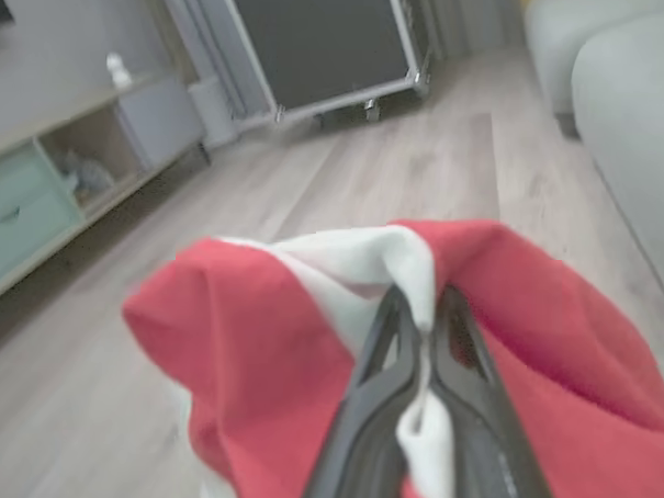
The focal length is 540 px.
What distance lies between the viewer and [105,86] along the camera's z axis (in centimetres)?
281.3

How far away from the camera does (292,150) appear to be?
2.62 metres

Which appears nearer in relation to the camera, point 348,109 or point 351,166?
point 351,166

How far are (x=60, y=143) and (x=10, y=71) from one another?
322mm

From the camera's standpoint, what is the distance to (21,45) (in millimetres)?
2427

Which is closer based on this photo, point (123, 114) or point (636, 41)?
point (636, 41)

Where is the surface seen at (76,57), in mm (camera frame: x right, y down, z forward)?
(-1168, -888, 2690)

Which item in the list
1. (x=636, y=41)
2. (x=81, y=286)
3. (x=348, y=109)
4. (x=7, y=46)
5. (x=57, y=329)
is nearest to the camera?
(x=636, y=41)

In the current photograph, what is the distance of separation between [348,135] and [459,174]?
0.95 meters

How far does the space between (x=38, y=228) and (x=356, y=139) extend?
1254 millimetres

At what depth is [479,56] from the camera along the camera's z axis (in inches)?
123.69

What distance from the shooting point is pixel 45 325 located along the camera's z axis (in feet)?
5.92

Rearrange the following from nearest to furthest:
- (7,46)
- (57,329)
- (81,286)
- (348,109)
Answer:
1. (57,329)
2. (81,286)
3. (7,46)
4. (348,109)

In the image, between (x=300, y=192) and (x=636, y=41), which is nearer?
(x=636, y=41)

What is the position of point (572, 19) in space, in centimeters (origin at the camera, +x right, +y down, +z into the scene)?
(72.9, -70.6, 154.5)

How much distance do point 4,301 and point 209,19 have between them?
212.4cm

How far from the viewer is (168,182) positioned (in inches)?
112.24

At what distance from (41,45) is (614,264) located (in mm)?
2516

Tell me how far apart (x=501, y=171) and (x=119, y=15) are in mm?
2351

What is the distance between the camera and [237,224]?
6.528ft

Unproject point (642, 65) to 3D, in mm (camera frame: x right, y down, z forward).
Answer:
(576, -346, 922)

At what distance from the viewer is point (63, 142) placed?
2.49 m

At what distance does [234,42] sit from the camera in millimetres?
3477
